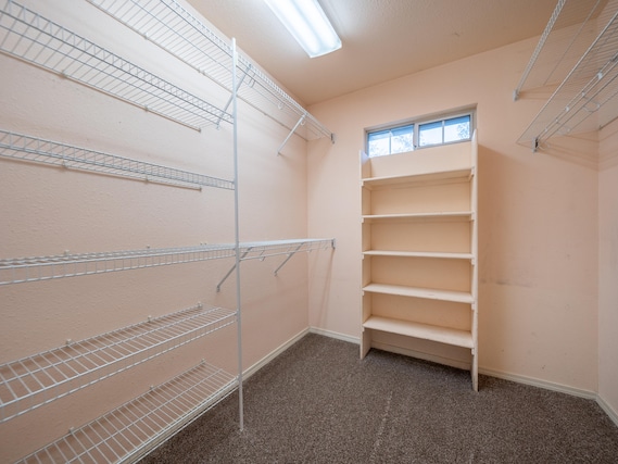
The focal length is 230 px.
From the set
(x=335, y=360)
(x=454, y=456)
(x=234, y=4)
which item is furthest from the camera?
(x=335, y=360)

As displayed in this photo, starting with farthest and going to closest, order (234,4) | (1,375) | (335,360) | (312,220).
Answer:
(312,220) > (335,360) > (234,4) > (1,375)

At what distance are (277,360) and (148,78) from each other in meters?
2.21

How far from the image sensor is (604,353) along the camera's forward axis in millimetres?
1544

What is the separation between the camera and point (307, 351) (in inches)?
86.9

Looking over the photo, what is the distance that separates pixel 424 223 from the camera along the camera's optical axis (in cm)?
211

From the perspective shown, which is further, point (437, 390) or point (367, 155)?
point (367, 155)

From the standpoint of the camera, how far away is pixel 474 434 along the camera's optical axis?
1.34 meters

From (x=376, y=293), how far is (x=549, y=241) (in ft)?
4.36

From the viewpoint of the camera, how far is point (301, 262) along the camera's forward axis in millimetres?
2506

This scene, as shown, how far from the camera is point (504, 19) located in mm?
1574

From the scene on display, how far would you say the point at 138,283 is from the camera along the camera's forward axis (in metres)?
1.19

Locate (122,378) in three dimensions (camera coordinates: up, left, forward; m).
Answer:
(-0.72, 0.92, 1.13)

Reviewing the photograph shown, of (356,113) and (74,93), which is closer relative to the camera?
(74,93)

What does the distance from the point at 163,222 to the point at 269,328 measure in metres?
1.29

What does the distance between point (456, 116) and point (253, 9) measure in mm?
1788

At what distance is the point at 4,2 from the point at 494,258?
9.71ft

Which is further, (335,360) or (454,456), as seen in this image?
(335,360)

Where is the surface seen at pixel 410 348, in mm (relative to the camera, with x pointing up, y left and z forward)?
(-1061, -916, 2146)

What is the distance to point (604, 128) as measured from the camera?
5.02 ft

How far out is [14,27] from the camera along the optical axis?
85 centimetres

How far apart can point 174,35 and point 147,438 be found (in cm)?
215

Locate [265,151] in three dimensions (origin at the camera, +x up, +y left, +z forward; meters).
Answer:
(0.71, 0.39, 2.07)
